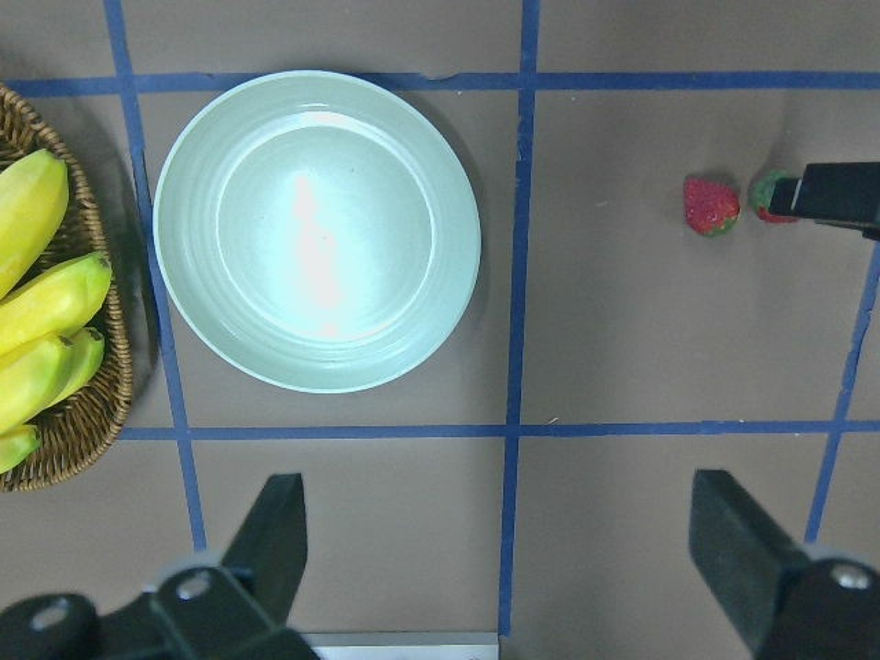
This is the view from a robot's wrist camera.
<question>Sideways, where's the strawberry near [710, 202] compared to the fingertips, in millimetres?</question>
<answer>138 mm right</answer>
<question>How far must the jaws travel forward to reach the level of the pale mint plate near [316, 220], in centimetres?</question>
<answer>Approx. 25.9 cm</answer>
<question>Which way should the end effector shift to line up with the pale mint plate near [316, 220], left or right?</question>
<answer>Left</answer>
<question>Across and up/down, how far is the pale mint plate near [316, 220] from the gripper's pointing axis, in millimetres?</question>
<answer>101 mm left, 54 mm up</answer>
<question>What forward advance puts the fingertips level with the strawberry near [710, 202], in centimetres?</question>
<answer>Approx. 24.9 cm</answer>
